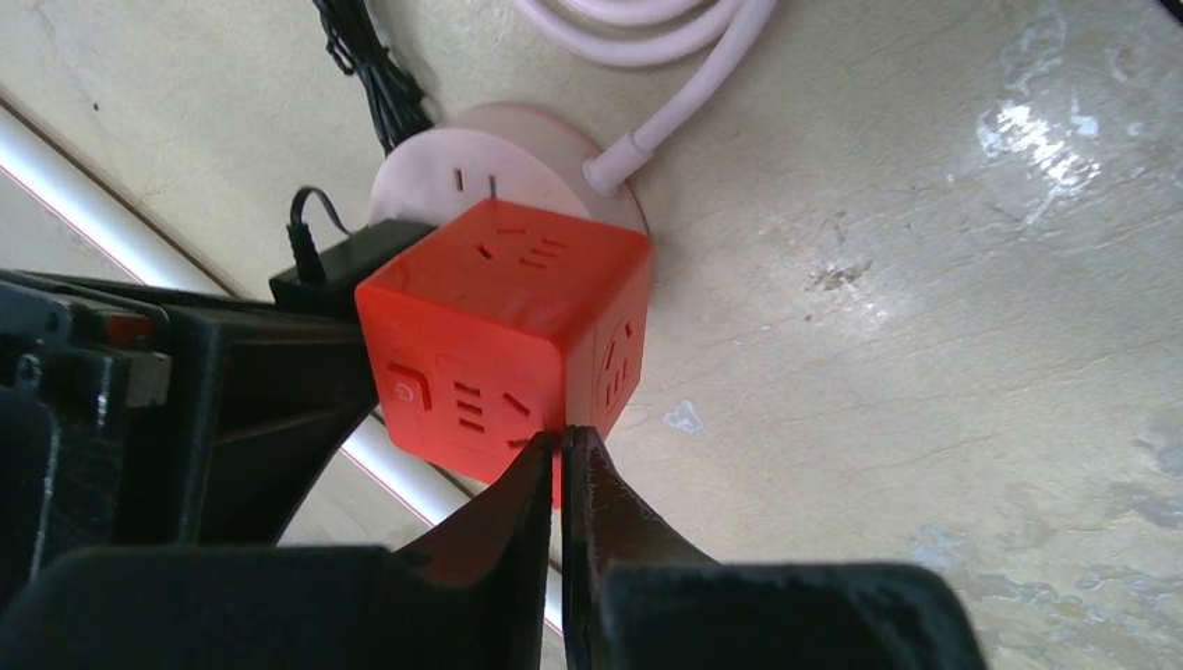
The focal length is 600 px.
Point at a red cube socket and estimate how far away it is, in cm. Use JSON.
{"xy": [502, 310], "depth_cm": 13.8}
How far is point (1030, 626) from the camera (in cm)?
23.0
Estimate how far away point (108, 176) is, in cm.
32.4
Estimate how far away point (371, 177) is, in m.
0.24
